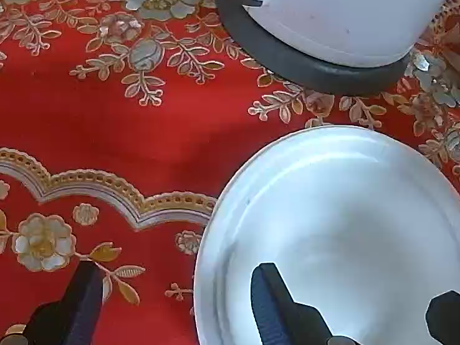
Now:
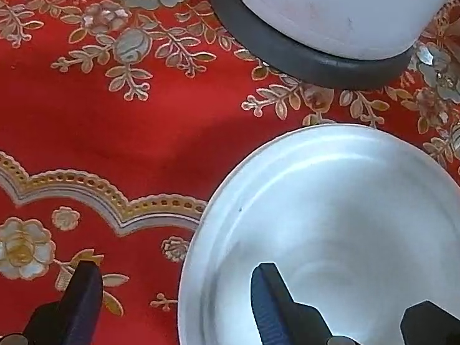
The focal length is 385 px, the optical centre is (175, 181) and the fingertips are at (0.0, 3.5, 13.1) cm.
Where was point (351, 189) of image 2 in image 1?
[351, 187]
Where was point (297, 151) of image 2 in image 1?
[300, 151]
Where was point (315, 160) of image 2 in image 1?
[317, 159]
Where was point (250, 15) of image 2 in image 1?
[255, 26]
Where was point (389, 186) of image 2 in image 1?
[387, 185]
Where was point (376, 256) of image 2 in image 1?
[377, 251]
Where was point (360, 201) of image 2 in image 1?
[361, 199]
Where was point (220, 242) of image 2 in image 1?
[229, 236]
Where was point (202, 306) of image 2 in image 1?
[215, 294]
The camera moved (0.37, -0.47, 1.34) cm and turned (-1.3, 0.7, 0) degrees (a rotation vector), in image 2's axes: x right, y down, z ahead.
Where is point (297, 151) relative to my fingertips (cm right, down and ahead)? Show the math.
In image 1: (300, 151)
Lens distortion: small
Corrected for the turn = (300, 151) rotated by (1.3, -0.7, 0) degrees = (295, 142)
Disparity in y = 142 - 151 = -9 px, too small to triangulate
Depth ≈ 12.7 cm
Right of the camera ≈ 4.2 cm
Down from the camera ≈ -1.0 cm
From the fingertips = (right, down, depth) - fingertips = (4.2, -1.0, 12.7) - (0.0, 3.5, 13.1) = (4.2, -4.5, -0.4) cm
Is that point where the fingertips would close? no
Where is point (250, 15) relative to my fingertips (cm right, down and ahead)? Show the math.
In image 1: (255, 26)
Lens distortion: too large to triangulate
Depth ≈ 19.0 cm
Right of the camera ≈ 4.0 cm
Down from the camera ≈ -8.9 cm
From the fingertips = (right, down, depth) - fingertips = (4.0, -8.9, 19.0) - (0.0, 3.5, 13.1) = (4.0, -12.4, 5.9) cm
Is that point where the fingertips would close? no
